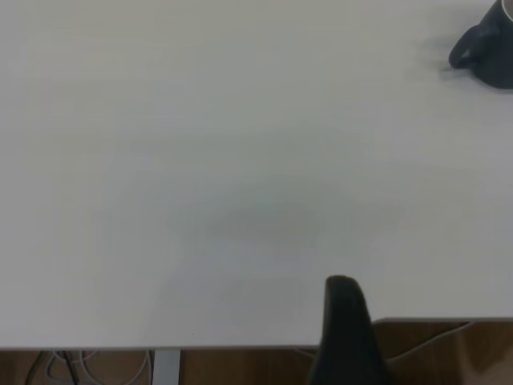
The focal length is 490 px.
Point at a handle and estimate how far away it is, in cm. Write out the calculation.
Pixel: (474, 40)
Opposite edges: (453, 66), (486, 26)
Span in pixels = √((486 − 453)² + (66 − 26)²) = 52 px
Real span ≈ 5.6 cm
Distance = focal length × real span / span in pixels = 490 × 5.6 / 52 = 52.8 cm
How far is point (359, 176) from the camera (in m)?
0.534
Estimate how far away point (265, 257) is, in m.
0.494
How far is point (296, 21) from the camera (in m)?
0.628
